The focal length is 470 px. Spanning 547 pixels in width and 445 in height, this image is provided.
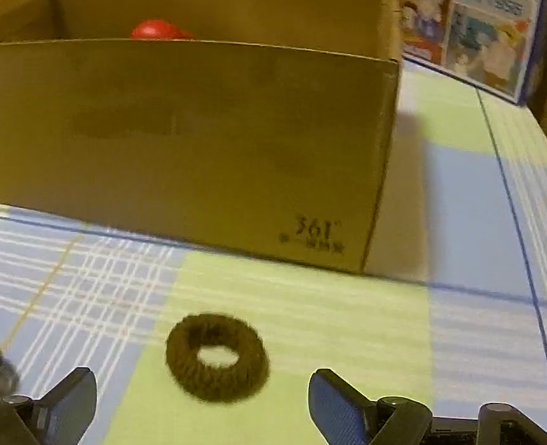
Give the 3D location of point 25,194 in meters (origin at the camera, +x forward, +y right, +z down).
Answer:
(0.320, -0.182, -0.023)

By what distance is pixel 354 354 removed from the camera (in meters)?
0.25

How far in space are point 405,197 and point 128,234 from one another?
20.8 centimetres

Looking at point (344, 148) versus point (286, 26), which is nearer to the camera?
point (344, 148)

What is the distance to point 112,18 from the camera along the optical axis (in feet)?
1.47

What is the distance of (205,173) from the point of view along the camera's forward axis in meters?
0.27

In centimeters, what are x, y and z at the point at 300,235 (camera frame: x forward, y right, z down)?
(28.3, 1.6, 0.8)

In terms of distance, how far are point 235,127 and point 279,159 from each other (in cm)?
2.9

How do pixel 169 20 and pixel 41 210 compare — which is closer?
pixel 41 210

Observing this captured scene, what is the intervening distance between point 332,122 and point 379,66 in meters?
0.04

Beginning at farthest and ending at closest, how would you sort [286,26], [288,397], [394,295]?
[286,26], [394,295], [288,397]

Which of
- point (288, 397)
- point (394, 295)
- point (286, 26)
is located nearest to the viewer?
point (288, 397)

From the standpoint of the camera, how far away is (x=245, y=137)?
248 millimetres

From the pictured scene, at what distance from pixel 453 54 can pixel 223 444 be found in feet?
1.74

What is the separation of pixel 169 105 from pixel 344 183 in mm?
101

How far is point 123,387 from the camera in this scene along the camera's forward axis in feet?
0.74

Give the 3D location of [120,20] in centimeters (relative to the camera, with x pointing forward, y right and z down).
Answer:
(44.7, -15.2, -21.3)

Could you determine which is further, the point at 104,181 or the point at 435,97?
the point at 435,97

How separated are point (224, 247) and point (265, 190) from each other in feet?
0.20

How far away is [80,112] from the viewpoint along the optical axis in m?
0.26

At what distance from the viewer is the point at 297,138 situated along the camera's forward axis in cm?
23.9

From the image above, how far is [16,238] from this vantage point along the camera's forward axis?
307 mm

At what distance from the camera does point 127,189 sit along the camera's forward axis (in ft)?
0.96
